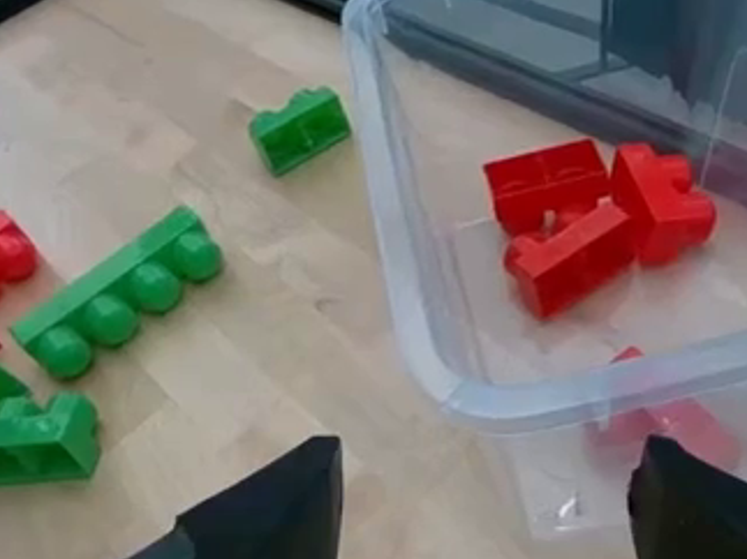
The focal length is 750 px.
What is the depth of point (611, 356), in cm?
37.0
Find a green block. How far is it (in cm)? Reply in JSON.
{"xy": [86, 317], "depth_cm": 42.9}
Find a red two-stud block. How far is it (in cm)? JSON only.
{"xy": [674, 213], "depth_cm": 37.7}
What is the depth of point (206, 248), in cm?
44.9
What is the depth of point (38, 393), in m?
0.435
